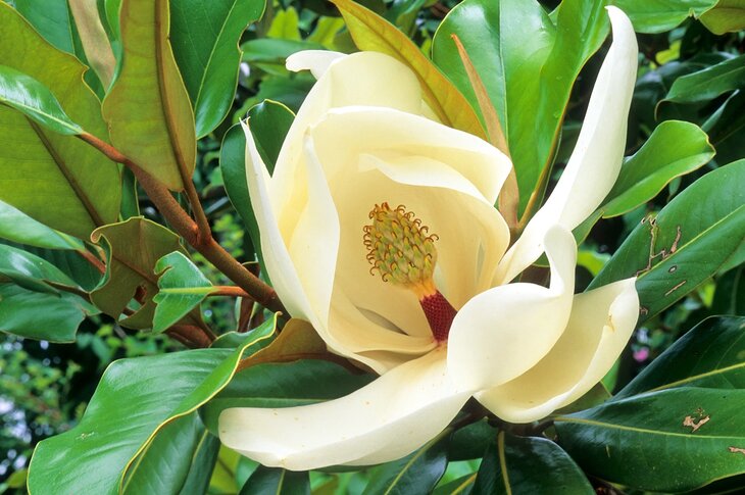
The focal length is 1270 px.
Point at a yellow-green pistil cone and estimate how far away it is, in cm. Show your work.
Position in the image: (407, 261)
Endpoints: (376, 204), (446, 340)
Span in the image = sqrt((446 - 376)**2 + (340 - 204)**2) = 153 px
Real span ~ 6.5 cm
Distance = focal length * real span / span in the image = 1270 * 6.5 / 153 = 54.0 cm
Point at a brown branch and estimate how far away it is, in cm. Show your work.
Position in the image: (192, 229)
Endpoints: (84, 133), (284, 310)
Span in the image = sqrt((284 - 84)**2 + (310 - 133)**2) = 267 px
Real span ~ 11.2 cm
Distance = focal length * real span / span in the image = 1270 * 11.2 / 267 = 53.3 cm
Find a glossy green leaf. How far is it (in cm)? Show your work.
Position in the image: (284, 388)
Endpoints: (202, 408), (369, 376)
Span in the image = sqrt((369 - 202)**2 + (408 - 376)**2) = 170 px
Real span ~ 6.9 cm
Distance = focal length * real span / span in the image = 1270 * 6.9 / 170 = 51.5 cm
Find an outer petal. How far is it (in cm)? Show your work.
Position in the image: (587, 152)
Endpoints: (503, 283), (630, 21)
Span in the image = sqrt((630 - 503)**2 + (283 - 21)**2) = 291 px
Real span ~ 10.9 cm
Distance = focal length * real span / span in the image = 1270 * 10.9 / 291 = 47.6 cm
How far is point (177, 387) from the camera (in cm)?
48.2
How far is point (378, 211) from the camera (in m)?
0.539
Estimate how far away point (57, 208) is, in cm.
54.2
